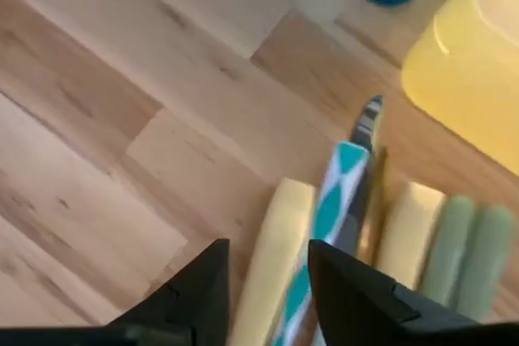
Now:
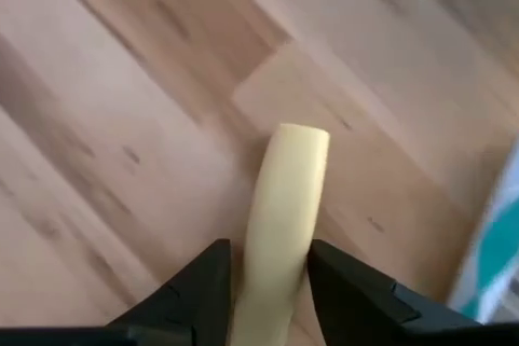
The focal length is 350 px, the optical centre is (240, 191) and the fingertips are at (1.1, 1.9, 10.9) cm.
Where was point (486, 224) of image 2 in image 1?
[316, 208]
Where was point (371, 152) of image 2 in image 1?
[231, 175]
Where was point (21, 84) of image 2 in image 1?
out of view
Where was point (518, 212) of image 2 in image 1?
[334, 196]
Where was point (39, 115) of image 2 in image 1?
out of view
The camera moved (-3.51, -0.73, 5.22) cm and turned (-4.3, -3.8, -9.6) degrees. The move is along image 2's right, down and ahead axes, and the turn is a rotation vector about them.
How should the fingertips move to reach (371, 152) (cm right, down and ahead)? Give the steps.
Match in image 1: (231, 175)
Lens distortion: small
Without the rotation = (231, 175) rotated by (4.3, 3.8, 9.6) degrees = (259, 149)
Parallax in x = 259 − 371 = -112 px
Pixels from centre = 259 − 240 = 19 px
Depth = (focal length × move right − pixels from centre × move ahead) ÷ parallax = (350 × (-3.51) − 19 × 5.22) ÷ (-112) = (-1228.5 − 99.18) ÷ (-112) = -1327.68 ÷ (-112) = 11.9 cm
Right of the camera = (x − centre x) × depth ÷ focal length = (371 − 240) × 11.9 ÷ 350 = 4.5 cm
Down from the camera = (y − centre y) × depth ÷ focal length = (152 − 191) × 11.9 ÷ 350 = -1.3 cm
From the fingertips = (right, down, depth) − fingertips = (4.5, -1.3, 11.9) − (1.1, 1.9, 10.9) = (3.4, -3.2, 1.0) cm
Would the fingertips close on that exact spot? no
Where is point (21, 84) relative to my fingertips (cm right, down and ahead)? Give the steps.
Match in image 1: out of view, so can't triangulate
Estimated depth ≈ 11.9 cm
Right of the camera ≈ -7.6 cm
Down from the camera ≈ -3.7 cm
From the fingertips = (right, down, depth) − fingertips = (-7.6, -3.7, 11.9) − (1.1, 1.9, 10.9) = (-8.7, -5.6, 1.0) cm
Would the fingertips close on that exact spot? no
